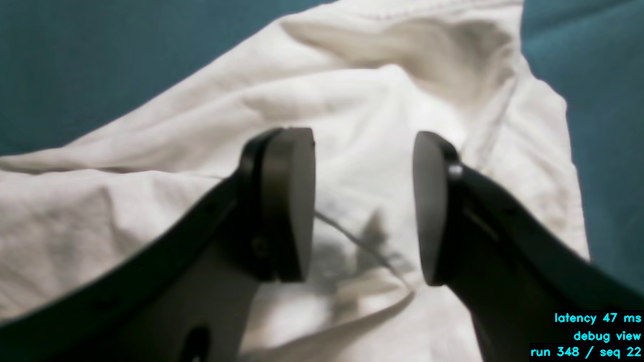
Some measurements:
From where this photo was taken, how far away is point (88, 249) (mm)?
175 mm

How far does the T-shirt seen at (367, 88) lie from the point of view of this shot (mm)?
167 mm

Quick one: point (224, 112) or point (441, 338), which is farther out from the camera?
point (224, 112)

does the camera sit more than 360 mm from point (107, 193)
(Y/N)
N

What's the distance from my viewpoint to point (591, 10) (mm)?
187 mm

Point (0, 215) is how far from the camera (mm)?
174 mm

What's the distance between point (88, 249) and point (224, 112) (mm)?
87 mm

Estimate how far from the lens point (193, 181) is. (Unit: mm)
167 mm

